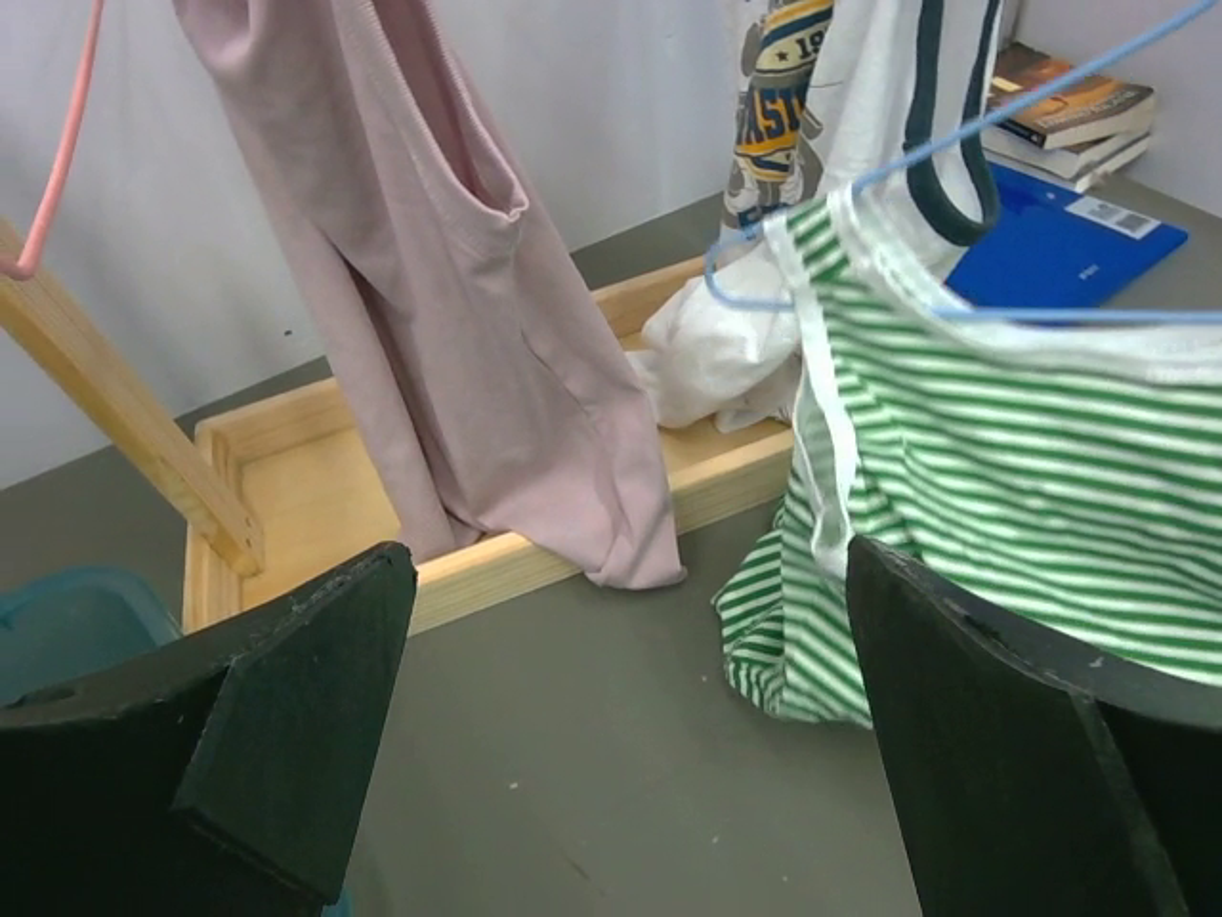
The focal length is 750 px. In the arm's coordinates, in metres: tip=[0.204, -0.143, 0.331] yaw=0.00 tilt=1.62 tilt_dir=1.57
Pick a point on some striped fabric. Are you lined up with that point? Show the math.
Striped fabric: pixel (1058, 491)
Going straight down, the gripper lands at: (705, 915)
Error right in the image: about 0.167 m
Error up in the image: about 0.121 m
Image right, in the arm's axes = (cos(yaw), sin(yaw)) = (cos(0.00), sin(0.00)) = (1.000, 0.000)
Image up, in the arm's axes = (-sin(yaw), cos(yaw)) = (0.000, 1.000)
Move = error right * image right + error up * image up = 0.167 * (1.000, 0.000) + 0.121 * (0.000, 1.000) = (0.167, 0.121) m
Goal = tip + move = (0.204, -0.143) + (0.167, 0.121) = (0.371, -0.022) m
Distance to move = sqrt(0.167^2 + 0.121^2) = 0.206 m
Lined up (within 0.02 m)? 0.206 >= 0.02, so no
